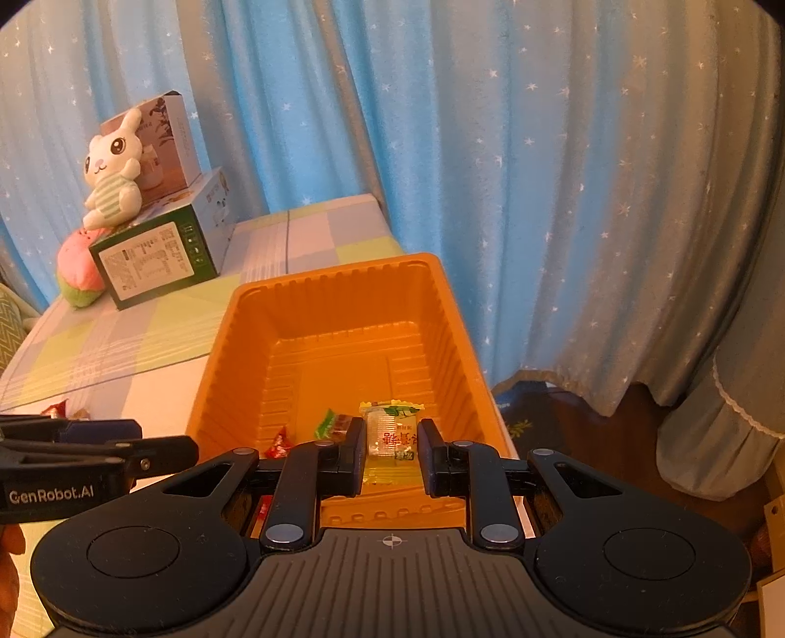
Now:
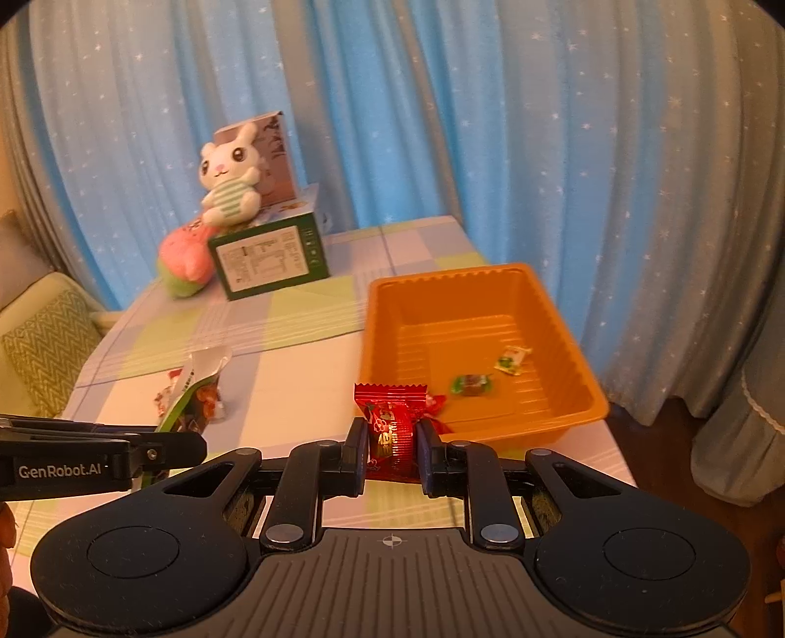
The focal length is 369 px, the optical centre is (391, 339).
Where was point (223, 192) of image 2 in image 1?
[103, 190]
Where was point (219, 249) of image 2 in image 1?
[101, 255]
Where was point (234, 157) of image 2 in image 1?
[113, 150]
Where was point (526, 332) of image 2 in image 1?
[428, 345]
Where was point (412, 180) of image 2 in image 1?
[328, 156]
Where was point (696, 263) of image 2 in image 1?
[662, 243]
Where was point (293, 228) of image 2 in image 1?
[171, 225]
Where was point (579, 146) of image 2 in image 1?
[522, 109]
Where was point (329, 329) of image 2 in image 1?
[201, 345]
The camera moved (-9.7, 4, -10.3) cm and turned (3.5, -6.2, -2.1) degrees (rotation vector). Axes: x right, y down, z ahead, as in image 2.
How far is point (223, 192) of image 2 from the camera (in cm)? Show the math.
Same point in image 1: (103, 190)
Lens distortion: too large to triangulate
Depth ~ 57.4 cm
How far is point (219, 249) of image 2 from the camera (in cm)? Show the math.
Same point in image 1: (101, 255)
Lens distortion: too large to triangulate
Depth ~ 59.8 cm
